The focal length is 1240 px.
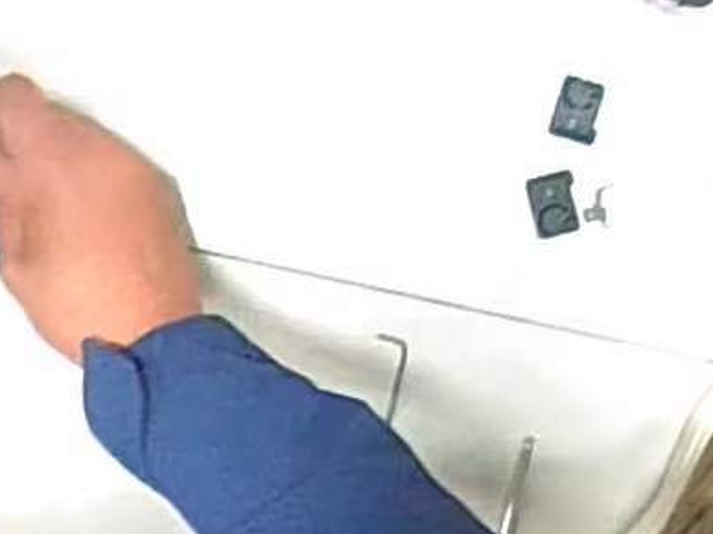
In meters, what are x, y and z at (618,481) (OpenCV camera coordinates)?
(0.158, 0.130, 0.739)

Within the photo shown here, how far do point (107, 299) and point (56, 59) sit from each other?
25.2cm

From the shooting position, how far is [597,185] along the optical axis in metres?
0.720

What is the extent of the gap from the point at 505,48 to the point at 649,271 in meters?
0.156

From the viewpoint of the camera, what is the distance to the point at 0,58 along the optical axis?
72.6cm

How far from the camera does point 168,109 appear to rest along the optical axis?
0.754 m

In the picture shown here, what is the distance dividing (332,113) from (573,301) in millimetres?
184

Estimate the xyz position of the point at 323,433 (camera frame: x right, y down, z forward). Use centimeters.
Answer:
(-1.3, 6.4, 47.5)

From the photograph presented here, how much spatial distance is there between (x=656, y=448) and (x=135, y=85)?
37.8 cm

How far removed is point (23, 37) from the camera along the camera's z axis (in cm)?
72.6

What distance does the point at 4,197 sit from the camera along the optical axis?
0.539 m

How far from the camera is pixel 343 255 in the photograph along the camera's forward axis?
2.533ft

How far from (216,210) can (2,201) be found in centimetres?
24.2

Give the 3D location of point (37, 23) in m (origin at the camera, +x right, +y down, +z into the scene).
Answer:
(-0.181, -0.138, 0.724)

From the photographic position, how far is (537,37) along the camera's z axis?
0.727 metres

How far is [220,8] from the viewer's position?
74.2 centimetres

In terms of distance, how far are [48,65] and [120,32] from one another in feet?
0.149

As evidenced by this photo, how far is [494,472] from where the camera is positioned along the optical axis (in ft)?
2.380
